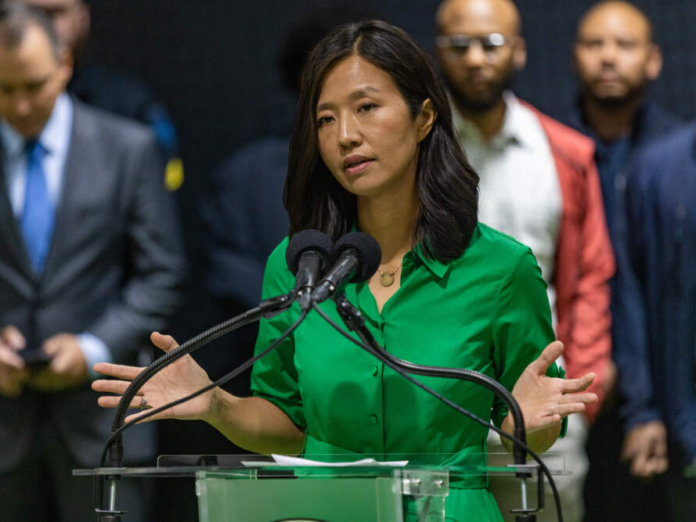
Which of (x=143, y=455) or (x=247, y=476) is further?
(x=143, y=455)

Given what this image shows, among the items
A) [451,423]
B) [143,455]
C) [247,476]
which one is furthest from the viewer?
[143,455]

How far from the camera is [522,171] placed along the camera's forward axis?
726cm

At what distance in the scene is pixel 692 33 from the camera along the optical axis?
9.12m

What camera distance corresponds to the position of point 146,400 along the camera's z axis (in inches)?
152

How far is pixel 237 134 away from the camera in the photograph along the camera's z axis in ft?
30.0

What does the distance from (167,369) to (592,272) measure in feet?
11.9

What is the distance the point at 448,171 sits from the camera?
4.30 meters

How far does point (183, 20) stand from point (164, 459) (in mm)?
5796

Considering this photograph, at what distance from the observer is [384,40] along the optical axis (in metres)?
4.19

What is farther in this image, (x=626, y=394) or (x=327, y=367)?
(x=626, y=394)

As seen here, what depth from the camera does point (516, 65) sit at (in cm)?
772

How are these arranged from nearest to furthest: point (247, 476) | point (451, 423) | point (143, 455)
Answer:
point (247, 476), point (451, 423), point (143, 455)

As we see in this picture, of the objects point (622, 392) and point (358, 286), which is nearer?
point (358, 286)

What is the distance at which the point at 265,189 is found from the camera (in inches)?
306

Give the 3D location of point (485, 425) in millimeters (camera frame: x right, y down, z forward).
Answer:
(196, 234, 3364)

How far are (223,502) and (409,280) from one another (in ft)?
3.17

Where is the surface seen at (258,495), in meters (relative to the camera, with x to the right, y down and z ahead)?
(-0.12, 0.33, 3.31)

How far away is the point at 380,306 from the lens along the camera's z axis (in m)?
4.24

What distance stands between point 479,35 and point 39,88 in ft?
4.65

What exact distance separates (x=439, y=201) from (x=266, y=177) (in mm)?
3557

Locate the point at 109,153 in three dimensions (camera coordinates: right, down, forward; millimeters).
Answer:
(-771, -347, 7650)

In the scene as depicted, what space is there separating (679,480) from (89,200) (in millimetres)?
2080
